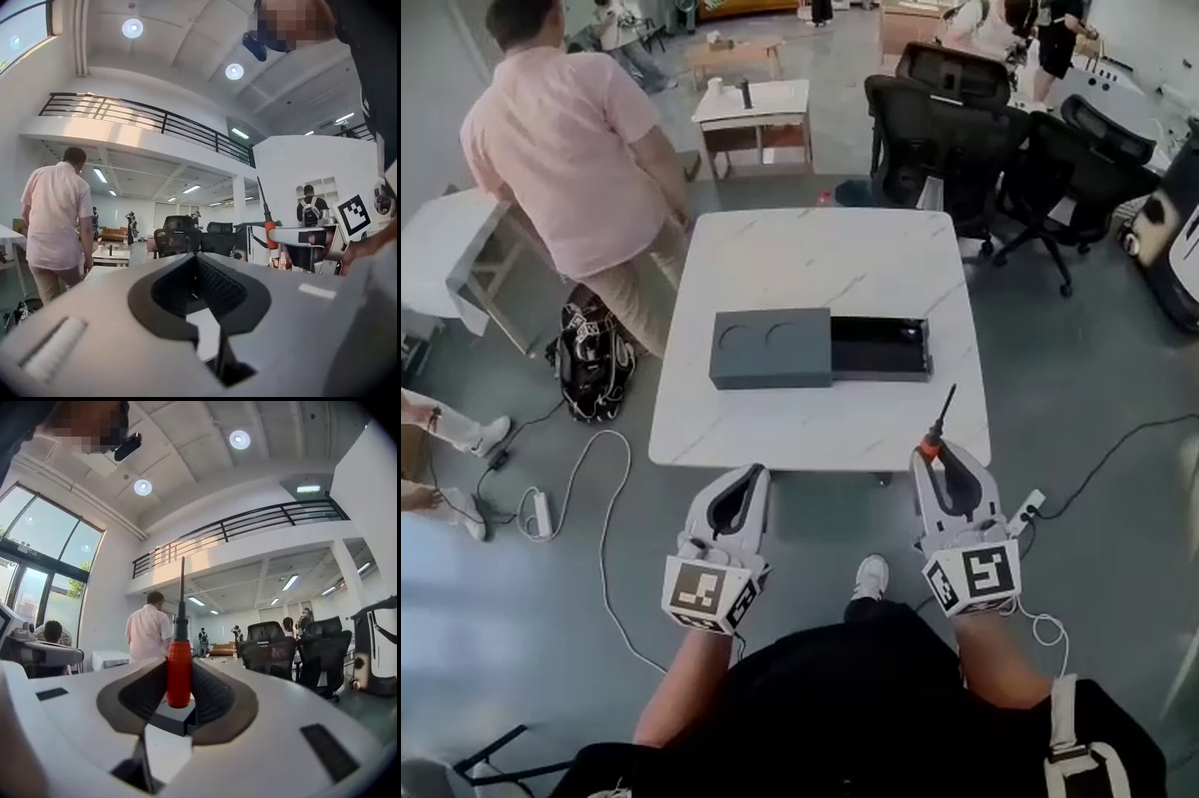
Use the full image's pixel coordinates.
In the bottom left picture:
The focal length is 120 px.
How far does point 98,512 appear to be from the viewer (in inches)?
99.52

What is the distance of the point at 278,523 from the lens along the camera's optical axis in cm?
211.2

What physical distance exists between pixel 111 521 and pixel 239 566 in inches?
177.07

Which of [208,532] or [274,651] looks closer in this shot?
[274,651]

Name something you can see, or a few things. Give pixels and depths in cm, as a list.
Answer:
- screwdriver (180, 664): 9.4 cm

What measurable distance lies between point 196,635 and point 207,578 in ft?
13.180

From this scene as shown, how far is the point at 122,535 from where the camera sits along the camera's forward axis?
11.078 feet

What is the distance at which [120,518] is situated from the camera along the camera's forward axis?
3.152 metres

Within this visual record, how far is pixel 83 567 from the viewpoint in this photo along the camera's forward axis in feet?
7.705

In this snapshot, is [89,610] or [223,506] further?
[223,506]

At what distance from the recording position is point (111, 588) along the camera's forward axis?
2.859m

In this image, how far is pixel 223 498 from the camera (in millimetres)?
2921

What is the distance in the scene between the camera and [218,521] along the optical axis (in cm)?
268.9

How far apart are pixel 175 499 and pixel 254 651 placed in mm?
4898

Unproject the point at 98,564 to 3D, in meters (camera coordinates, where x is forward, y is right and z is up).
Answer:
(2.563, -2.829, 1.040)

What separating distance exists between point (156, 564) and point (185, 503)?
226.3 cm

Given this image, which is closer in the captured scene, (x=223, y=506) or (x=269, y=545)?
(x=269, y=545)

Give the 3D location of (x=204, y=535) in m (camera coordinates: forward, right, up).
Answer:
(2.846, 0.184, 1.664)
